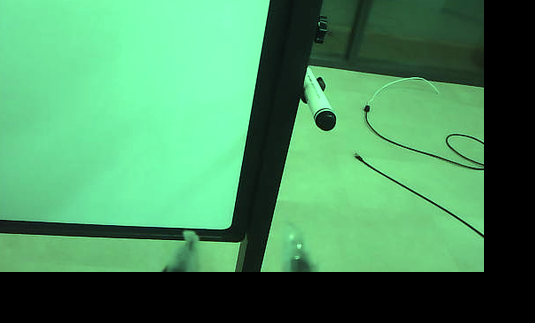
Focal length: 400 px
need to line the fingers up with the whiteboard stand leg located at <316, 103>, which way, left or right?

Right.

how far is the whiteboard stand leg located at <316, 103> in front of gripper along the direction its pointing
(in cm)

About 18.1 centimetres.

